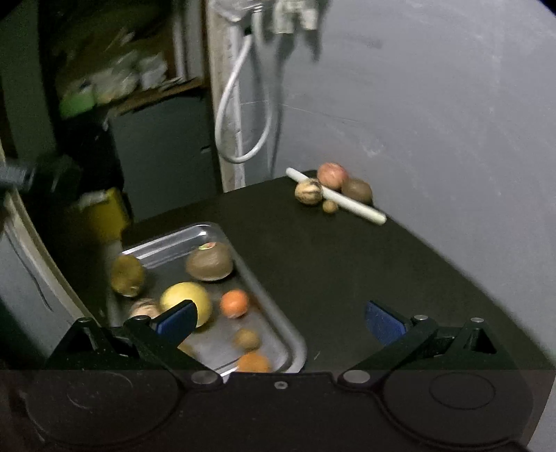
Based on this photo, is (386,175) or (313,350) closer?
(313,350)

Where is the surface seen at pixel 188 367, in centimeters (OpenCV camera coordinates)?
(-2.5, 3.4, 6.1)

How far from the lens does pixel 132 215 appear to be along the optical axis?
5.236ft

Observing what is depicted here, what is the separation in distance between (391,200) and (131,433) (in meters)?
0.513

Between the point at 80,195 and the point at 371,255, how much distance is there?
5.290 feet

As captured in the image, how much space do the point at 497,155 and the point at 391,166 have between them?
0.694ft

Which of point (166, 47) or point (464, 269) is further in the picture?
point (166, 47)

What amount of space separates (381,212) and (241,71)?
1.751ft

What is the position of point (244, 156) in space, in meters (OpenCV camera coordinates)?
(-0.101, -0.223, 0.696)

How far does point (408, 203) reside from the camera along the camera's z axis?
1.438 feet

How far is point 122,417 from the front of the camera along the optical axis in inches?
1.42

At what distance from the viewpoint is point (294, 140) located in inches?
26.77

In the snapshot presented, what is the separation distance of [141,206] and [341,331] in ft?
3.472

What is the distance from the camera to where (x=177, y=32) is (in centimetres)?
120.6

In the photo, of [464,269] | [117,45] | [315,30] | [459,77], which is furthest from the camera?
[117,45]

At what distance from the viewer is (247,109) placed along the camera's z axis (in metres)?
0.703

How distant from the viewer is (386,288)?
350mm

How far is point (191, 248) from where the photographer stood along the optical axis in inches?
16.26

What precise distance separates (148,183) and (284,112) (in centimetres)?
68.8

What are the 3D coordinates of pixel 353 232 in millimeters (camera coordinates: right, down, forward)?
(126, -9, 445)

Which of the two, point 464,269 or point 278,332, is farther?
point 464,269

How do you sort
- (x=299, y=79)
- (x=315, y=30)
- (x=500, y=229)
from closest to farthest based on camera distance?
(x=500, y=229)
(x=315, y=30)
(x=299, y=79)

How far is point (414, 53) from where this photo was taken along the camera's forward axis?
0.297 meters
